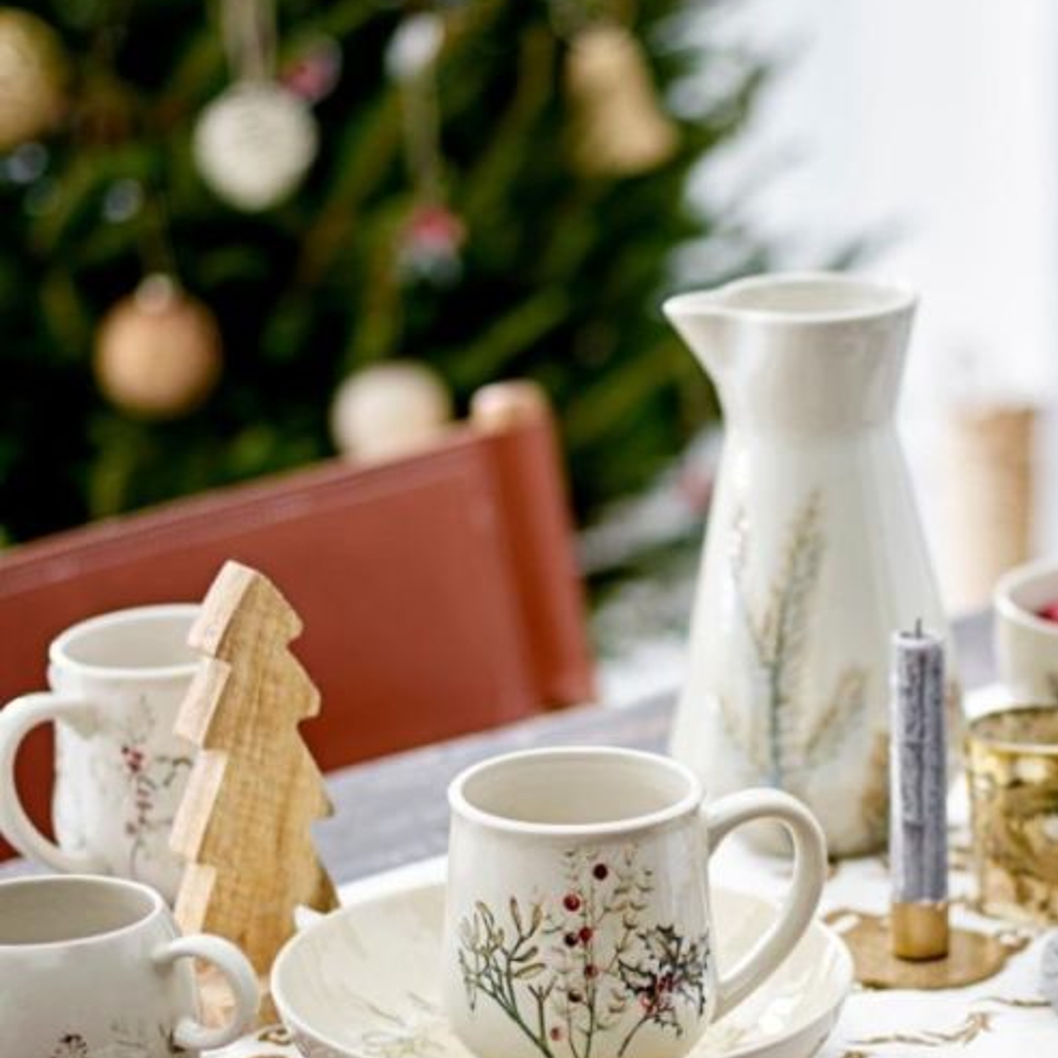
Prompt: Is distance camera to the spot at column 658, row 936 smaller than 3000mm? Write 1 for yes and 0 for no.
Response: 1

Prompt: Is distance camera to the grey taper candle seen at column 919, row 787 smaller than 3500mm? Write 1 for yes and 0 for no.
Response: 1

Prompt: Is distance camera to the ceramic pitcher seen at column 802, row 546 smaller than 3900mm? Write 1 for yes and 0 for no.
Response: 1

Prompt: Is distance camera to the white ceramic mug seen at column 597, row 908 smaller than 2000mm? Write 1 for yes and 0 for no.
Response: 1

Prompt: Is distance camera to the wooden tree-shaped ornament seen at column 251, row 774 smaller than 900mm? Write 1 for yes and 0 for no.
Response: 0

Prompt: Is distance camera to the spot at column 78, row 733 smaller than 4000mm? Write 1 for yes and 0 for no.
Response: 1

